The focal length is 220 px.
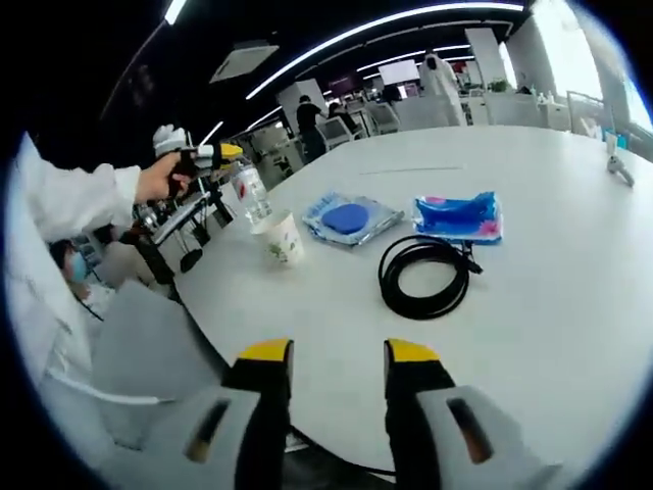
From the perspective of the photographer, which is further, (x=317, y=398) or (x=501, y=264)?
(x=501, y=264)

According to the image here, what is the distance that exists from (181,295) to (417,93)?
140.64 inches

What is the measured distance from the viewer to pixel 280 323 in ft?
0.870

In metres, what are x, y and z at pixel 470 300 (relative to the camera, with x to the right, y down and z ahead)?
(0.142, 0.055, 0.187)

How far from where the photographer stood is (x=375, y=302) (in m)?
0.238

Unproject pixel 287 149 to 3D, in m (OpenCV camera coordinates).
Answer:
(-1.011, -2.061, 4.086)

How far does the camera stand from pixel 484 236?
0.238 metres

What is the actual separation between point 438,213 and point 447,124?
143.6cm

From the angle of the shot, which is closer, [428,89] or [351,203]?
[351,203]

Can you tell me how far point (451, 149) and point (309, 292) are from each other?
596mm

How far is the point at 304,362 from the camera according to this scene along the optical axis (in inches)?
8.11

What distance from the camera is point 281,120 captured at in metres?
4.814

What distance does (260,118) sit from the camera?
191.06 inches

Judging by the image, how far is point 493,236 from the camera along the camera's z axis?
22.9 cm

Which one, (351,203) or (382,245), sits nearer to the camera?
(382,245)

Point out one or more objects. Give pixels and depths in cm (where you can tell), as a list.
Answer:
- blue disc (347, 218): 39.4 cm
- blue pouch (458, 216): 27.4 cm
- bottle (248, 194): 37.9 cm
- coiled black cable (422, 275)
- paper cup (281, 239): 32.5 cm
- large white table (551, 306)

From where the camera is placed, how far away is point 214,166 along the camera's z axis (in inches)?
14.06

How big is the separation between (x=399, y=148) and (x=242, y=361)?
811 mm
